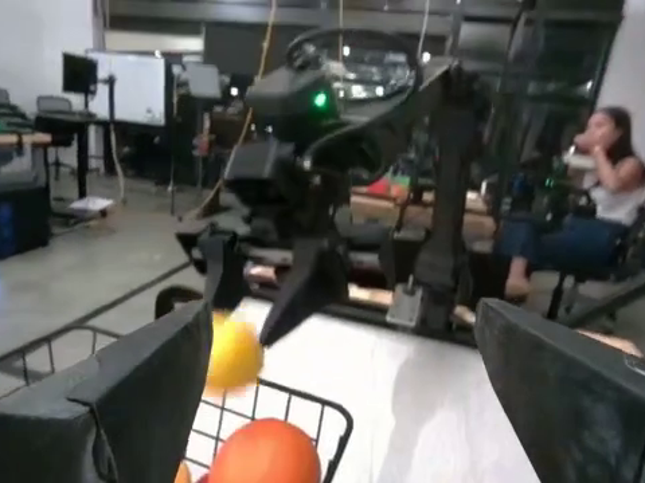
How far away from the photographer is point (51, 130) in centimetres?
375.6

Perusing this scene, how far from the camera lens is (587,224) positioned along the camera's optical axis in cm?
223.9

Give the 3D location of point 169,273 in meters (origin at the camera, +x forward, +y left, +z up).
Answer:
(3.125, 1.114, -0.231)

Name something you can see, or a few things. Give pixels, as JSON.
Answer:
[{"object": "person", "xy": [602, 149]}]

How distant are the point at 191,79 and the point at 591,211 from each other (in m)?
4.344

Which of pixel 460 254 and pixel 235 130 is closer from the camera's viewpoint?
pixel 460 254

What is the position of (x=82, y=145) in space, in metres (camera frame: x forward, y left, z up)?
(4.152, 2.351, 0.940)

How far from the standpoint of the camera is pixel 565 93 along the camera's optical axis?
4464mm

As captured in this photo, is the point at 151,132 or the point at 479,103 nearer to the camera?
the point at 479,103

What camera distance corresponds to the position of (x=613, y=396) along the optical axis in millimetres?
67

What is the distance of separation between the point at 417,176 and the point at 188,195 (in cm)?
365.0

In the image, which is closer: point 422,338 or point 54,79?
point 422,338

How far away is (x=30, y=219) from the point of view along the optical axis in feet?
10.309

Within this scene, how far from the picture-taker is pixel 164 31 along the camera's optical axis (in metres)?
5.042

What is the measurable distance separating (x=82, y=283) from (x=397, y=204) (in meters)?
2.084

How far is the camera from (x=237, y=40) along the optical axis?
16.028 feet

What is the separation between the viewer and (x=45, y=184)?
323.2cm

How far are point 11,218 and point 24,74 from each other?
2.158 meters
